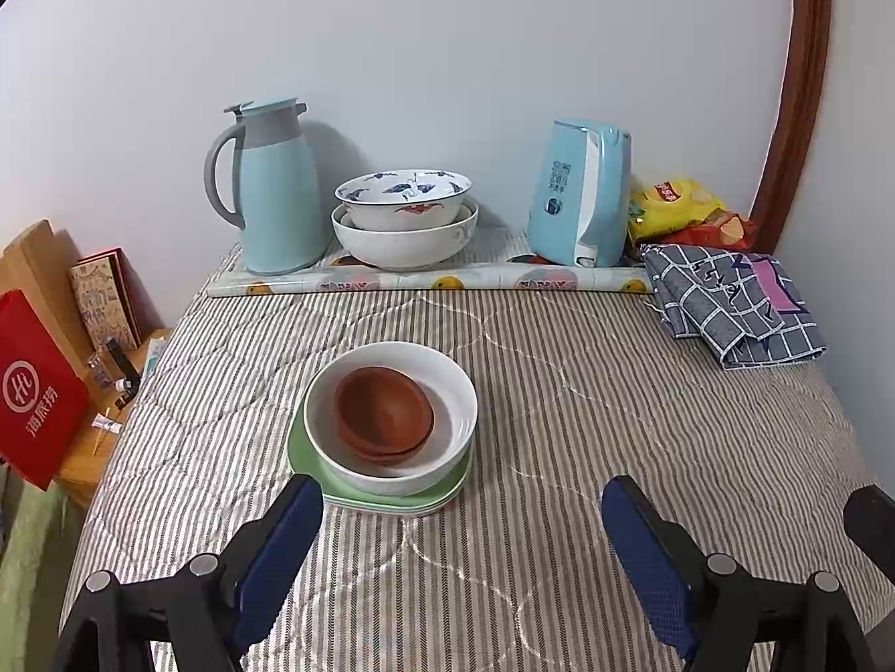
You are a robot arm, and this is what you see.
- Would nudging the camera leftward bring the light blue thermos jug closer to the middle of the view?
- Yes
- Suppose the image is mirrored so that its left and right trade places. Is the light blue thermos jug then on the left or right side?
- Right
